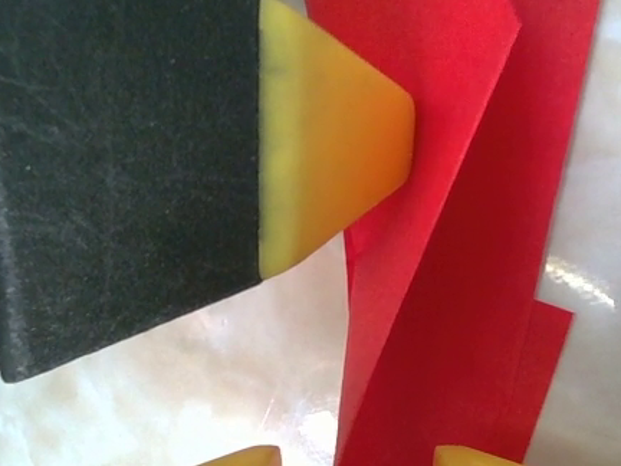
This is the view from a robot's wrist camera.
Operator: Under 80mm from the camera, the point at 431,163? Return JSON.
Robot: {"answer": false}
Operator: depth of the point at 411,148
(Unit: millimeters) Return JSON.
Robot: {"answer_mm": 102}
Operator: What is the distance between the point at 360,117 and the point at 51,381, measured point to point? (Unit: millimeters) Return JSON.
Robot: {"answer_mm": 136}
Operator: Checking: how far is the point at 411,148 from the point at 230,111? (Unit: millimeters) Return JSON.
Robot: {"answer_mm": 46}
